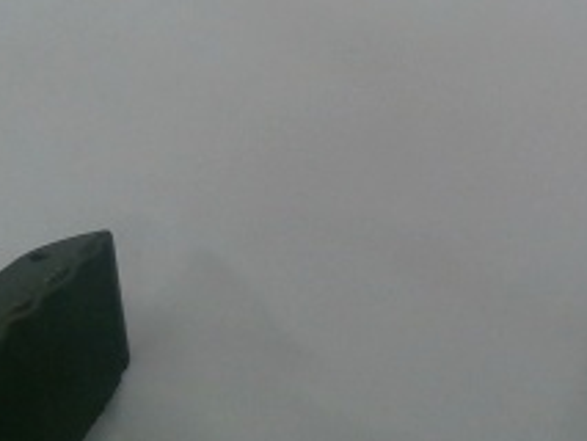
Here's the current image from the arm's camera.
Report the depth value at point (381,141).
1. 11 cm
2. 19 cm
1. 11 cm
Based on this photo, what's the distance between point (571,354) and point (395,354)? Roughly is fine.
3 cm
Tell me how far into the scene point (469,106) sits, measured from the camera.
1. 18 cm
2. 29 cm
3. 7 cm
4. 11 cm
4. 11 cm
